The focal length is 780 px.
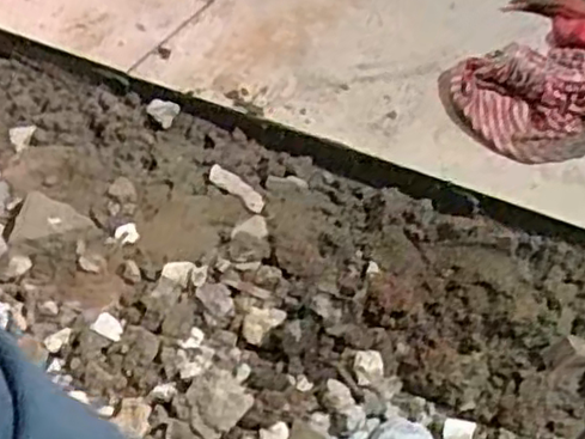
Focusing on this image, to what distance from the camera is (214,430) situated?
0.512m

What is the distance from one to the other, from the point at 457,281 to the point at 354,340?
0.099 m

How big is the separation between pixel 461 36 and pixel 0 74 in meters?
0.474

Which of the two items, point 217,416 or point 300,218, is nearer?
point 217,416

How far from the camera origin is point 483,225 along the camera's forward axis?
612 mm

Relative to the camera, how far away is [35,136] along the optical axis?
0.743 m

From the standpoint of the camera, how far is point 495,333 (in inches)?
22.46

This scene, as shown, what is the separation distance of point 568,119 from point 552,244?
0.129 metres

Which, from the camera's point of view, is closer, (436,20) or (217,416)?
(217,416)

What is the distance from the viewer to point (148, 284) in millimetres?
609

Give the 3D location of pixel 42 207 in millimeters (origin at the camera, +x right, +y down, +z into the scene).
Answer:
(-210, -10, 666)

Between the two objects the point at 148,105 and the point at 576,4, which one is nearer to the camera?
the point at 148,105

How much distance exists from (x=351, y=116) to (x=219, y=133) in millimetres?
123

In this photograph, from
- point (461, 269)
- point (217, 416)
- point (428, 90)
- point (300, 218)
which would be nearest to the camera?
point (217, 416)

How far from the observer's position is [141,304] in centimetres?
58.9

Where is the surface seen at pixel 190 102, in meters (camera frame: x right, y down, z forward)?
(-0.094, -0.109, 0.736)

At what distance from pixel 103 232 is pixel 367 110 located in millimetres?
257

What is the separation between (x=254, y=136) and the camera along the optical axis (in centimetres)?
71.3

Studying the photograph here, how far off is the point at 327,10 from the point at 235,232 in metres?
0.299

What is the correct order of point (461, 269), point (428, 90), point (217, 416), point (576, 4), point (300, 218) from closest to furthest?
point (217, 416) → point (461, 269) → point (300, 218) → point (428, 90) → point (576, 4)

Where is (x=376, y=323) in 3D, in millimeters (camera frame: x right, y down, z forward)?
(63, 79, 587)

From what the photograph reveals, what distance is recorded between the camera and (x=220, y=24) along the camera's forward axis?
0.830m

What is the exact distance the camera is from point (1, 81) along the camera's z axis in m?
0.814
